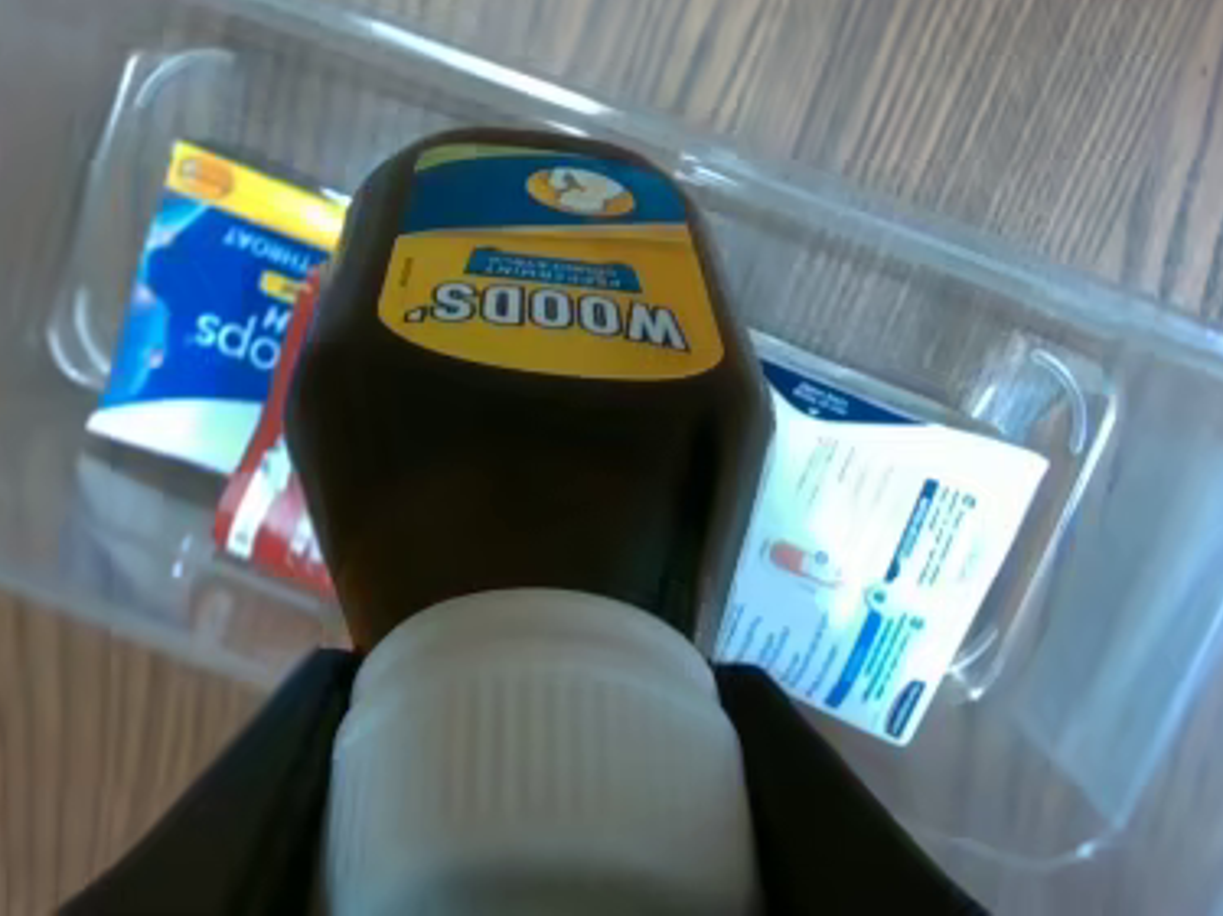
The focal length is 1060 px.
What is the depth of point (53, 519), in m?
0.317
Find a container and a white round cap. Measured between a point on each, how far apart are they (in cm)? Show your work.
Container: at (1110, 770), depth ≈ 30.6 cm
White round cap: at (539, 774), depth ≈ 6.7 cm
Difference in the image plane ≈ 19.5 cm
Depth difference = 30.6 − 6.7 = 23.9 cm
Straight-line distance = √(difference in the image plane² + depth difference²) = √(19.5² + 23.9²) = 30.8 cm
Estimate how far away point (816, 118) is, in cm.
28.5
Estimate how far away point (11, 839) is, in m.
0.333
